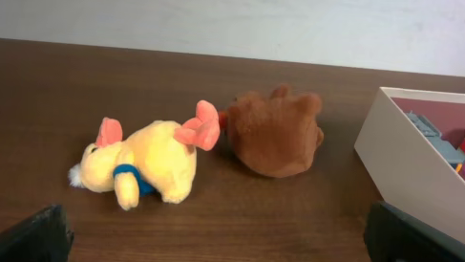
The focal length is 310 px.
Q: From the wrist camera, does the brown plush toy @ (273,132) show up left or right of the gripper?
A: right
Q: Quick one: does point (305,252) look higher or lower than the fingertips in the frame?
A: lower
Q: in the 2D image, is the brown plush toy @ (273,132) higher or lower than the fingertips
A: higher
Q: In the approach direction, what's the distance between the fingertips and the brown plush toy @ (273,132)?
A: 21.2 cm
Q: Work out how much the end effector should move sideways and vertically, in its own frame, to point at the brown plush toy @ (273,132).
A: right 5.5 cm and down 9.2 cm
